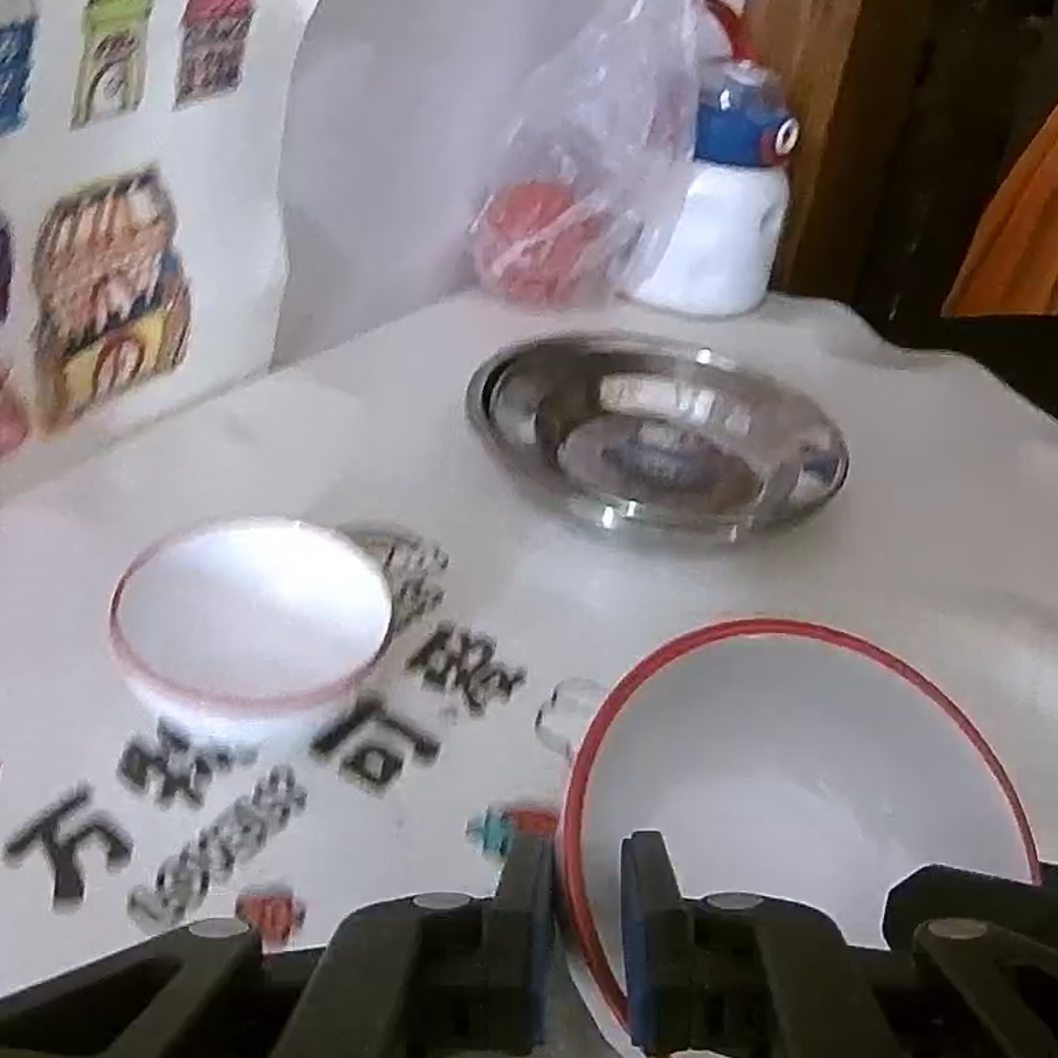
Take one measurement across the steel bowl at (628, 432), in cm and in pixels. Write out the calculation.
Physical size ~ 16.6 cm
Edges: (468, 415), (849, 464)
Apparent size = sqrt((849 - 468)**2 + (464 - 415)**2) = 384 px
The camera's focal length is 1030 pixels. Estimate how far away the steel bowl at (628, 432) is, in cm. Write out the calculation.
Distance from the camera = focal length * physical size / apparent size = 1030 * 16.6 / 384 = 44.5 cm
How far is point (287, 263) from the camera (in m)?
0.457
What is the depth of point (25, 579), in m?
0.339
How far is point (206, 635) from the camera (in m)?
0.313
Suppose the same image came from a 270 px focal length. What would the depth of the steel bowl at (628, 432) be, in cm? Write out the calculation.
Distance from the camera = focal length * physical size / apparent size = 270 * 16.6 / 384 = 11.7 cm
